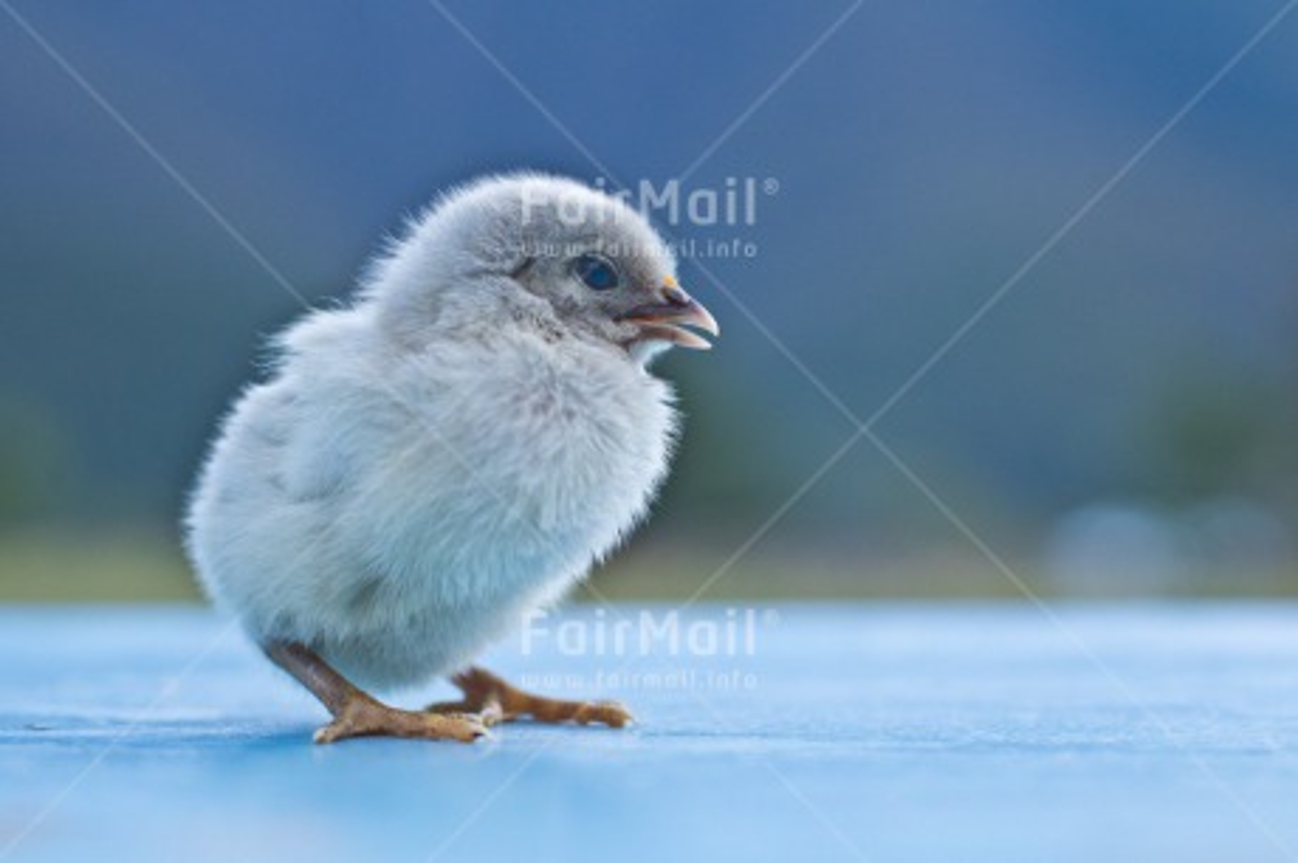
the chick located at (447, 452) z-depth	39.4 cm
